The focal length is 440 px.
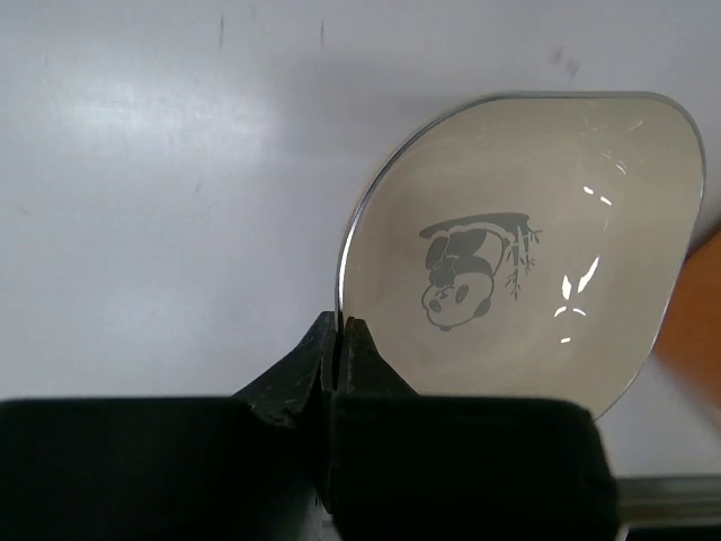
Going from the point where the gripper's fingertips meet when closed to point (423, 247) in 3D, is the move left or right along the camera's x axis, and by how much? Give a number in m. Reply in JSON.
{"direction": "right", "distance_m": 0.032}

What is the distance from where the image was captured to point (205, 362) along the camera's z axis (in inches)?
14.02

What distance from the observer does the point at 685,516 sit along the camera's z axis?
0.508 m

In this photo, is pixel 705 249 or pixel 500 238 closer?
pixel 500 238

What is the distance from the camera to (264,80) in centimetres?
29.2

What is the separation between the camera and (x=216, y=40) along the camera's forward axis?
0.280 meters

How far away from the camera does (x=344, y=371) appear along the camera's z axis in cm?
9.3

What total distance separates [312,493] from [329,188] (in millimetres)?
273

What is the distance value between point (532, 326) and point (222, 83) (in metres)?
0.242

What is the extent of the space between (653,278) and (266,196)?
0.788 ft

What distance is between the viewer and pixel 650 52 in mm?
322

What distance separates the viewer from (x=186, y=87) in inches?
11.29

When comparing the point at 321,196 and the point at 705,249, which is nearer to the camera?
the point at 321,196

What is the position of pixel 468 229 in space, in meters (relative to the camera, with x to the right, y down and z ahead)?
(0.045, -0.019, 0.186)

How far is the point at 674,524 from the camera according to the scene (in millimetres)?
508

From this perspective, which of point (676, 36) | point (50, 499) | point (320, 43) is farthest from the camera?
point (676, 36)

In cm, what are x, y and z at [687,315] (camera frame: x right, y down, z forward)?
(25.4, 3.1, 34.0)

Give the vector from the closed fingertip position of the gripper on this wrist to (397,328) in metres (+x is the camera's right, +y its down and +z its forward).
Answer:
(0.021, 0.006, 0.034)

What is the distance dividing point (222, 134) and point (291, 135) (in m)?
0.046

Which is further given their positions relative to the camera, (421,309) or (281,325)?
(281,325)

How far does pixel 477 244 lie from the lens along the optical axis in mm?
188

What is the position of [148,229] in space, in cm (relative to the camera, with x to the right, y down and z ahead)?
(-15.1, -3.2, 31.4)

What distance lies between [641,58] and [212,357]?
1.308 ft

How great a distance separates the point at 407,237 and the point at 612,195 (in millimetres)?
95

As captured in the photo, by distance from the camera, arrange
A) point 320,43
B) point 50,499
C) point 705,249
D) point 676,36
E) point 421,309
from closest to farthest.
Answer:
point 50,499 → point 421,309 → point 320,43 → point 676,36 → point 705,249

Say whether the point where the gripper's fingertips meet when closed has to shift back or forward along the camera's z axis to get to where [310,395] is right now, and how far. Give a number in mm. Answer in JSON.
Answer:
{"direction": "back", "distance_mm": 69}

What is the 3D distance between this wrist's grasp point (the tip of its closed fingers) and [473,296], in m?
0.072
